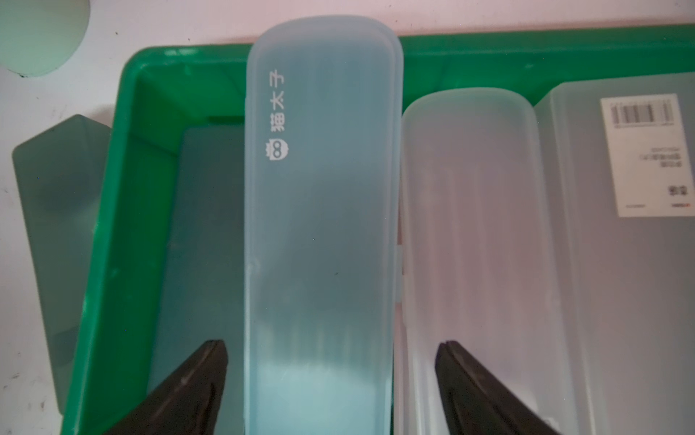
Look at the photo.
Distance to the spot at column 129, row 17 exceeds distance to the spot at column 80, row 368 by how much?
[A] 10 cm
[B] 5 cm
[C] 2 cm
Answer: [A]
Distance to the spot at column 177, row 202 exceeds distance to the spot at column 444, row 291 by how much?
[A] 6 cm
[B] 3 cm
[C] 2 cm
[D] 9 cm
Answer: [B]
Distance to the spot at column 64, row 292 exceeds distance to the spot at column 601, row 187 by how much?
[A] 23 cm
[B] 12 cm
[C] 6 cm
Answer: [C]
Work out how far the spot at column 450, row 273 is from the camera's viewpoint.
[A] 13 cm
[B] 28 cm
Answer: [A]
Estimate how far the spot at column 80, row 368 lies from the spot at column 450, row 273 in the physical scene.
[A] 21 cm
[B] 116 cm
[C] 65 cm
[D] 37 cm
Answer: [A]
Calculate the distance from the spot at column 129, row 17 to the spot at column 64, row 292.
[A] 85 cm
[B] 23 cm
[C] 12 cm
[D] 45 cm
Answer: [B]
